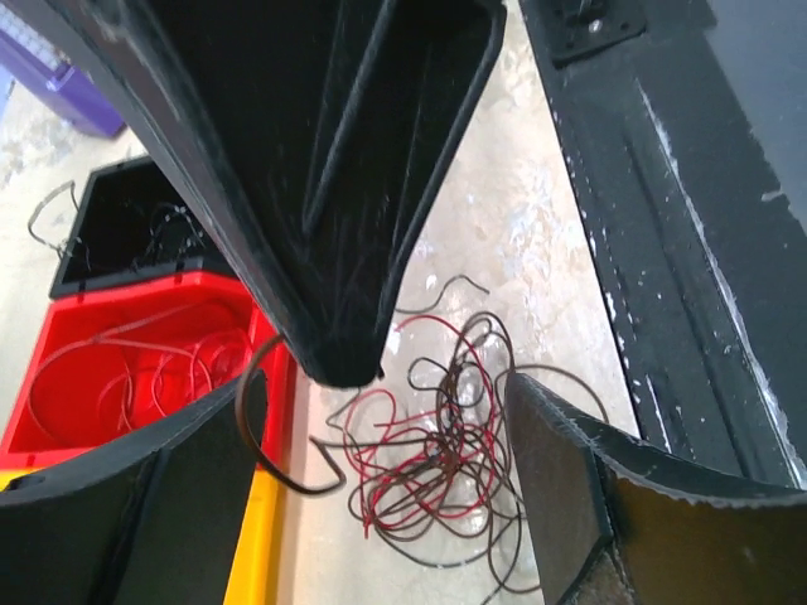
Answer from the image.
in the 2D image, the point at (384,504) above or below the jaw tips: Below
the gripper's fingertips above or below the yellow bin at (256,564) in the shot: Above
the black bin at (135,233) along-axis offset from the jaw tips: 10 inches
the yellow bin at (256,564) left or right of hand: Left
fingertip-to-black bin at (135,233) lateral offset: Left: 9 inches
